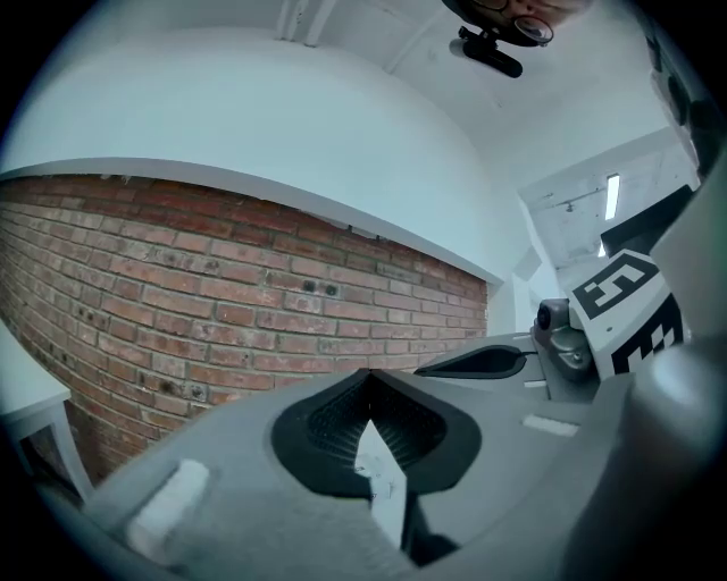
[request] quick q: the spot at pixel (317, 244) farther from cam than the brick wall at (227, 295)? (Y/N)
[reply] Y
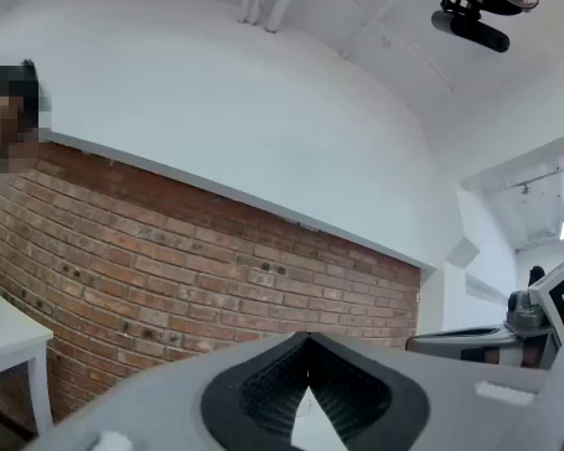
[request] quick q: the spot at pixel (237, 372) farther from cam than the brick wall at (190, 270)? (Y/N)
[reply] N
